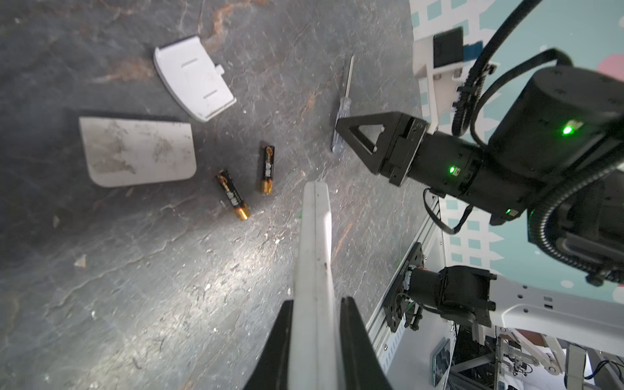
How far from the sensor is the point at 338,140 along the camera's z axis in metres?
0.301

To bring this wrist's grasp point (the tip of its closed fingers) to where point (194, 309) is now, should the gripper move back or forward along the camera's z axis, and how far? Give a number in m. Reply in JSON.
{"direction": "forward", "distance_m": 0.072}

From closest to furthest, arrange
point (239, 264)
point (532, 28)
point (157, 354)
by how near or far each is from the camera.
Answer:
1. point (157, 354)
2. point (239, 264)
3. point (532, 28)

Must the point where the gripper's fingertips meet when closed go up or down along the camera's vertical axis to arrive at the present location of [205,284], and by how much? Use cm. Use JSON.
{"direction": "down", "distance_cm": 2.0}

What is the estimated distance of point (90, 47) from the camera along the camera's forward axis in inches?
4.93

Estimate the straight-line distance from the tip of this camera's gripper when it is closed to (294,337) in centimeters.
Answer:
3.1

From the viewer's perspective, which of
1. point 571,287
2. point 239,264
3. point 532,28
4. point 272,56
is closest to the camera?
point 239,264

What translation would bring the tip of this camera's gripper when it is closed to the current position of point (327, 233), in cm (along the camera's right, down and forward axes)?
(0.6, -3.0, 1.7)

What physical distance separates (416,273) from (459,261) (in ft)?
1.250

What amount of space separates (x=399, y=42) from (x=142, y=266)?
54.4 centimetres

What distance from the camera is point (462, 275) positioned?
0.386 metres

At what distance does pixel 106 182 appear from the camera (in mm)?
123

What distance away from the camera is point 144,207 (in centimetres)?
14.4

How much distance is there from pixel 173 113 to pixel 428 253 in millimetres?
627

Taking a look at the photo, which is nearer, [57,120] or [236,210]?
[57,120]

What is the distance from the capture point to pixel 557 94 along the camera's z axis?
0.483ft

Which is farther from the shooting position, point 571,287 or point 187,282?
point 571,287

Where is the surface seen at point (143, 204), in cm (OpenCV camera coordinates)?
(-11.4, 1.0, 14.3)

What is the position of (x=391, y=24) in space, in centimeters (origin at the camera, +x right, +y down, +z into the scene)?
(14.7, -30.1, 42.9)

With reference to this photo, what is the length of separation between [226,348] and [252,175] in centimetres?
13.9

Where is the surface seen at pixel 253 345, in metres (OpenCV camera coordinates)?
(-0.058, 0.136, 0.201)

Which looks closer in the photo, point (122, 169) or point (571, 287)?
point (122, 169)

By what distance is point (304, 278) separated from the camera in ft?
0.279

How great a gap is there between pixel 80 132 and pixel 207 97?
0.253ft

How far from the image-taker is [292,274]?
9.32 inches

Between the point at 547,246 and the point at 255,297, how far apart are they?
10.32 inches

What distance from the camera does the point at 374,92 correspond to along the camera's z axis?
0.377 meters
